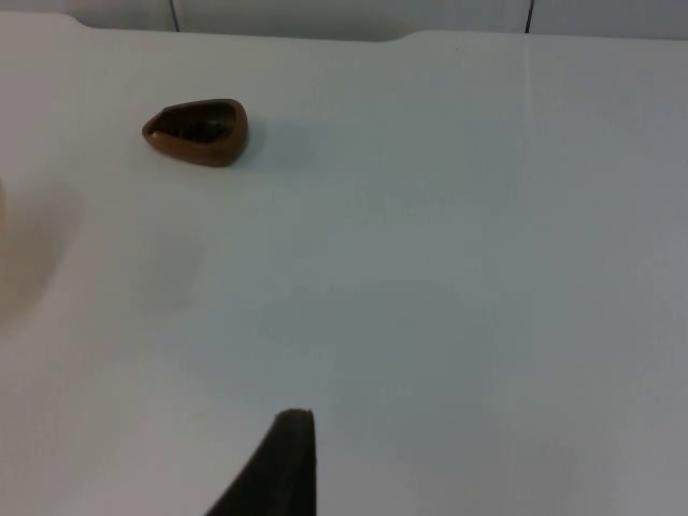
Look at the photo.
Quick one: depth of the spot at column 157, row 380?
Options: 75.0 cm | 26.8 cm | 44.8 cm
44.8 cm
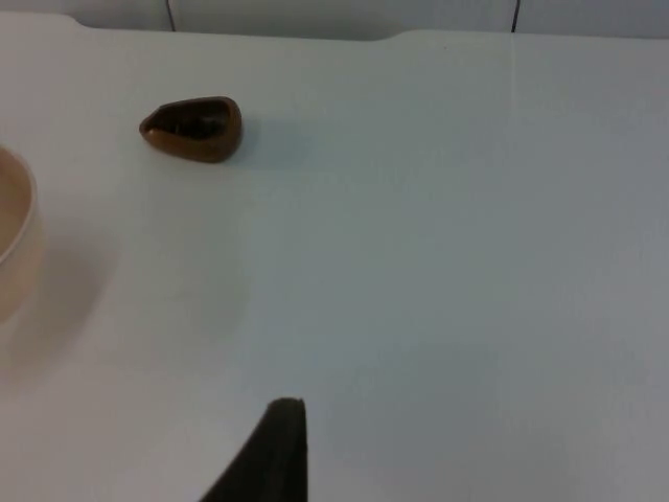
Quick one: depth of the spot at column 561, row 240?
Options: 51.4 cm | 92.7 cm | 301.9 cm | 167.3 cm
51.4 cm
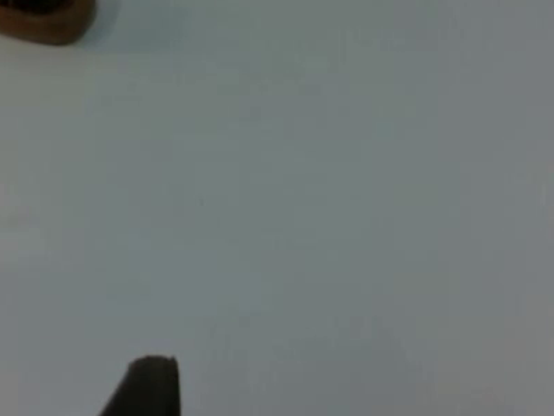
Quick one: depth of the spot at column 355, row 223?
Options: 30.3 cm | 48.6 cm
48.6 cm
